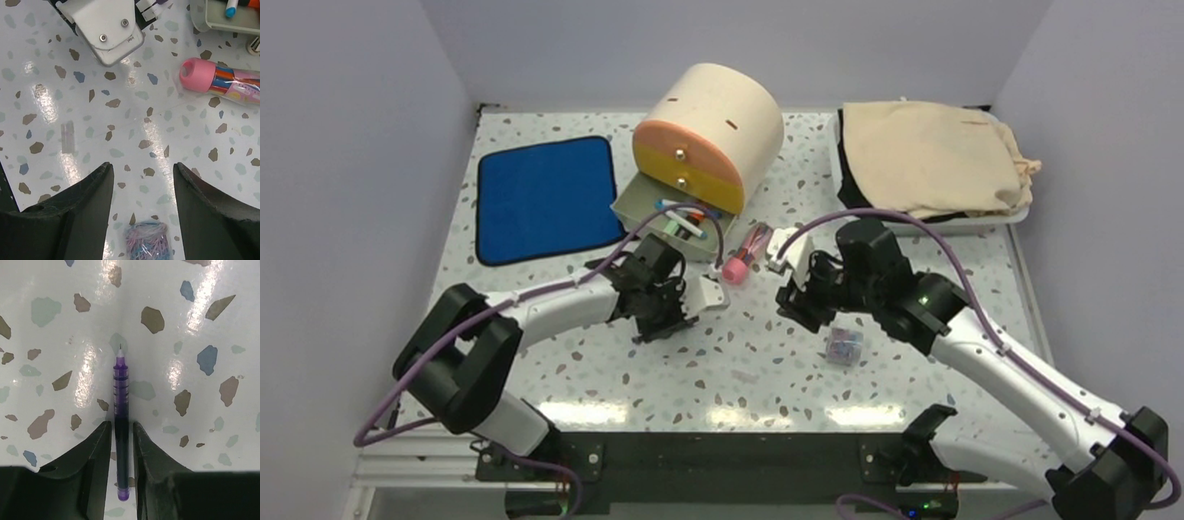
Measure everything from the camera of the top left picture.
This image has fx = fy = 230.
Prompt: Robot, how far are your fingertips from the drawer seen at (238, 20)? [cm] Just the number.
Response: 27.3

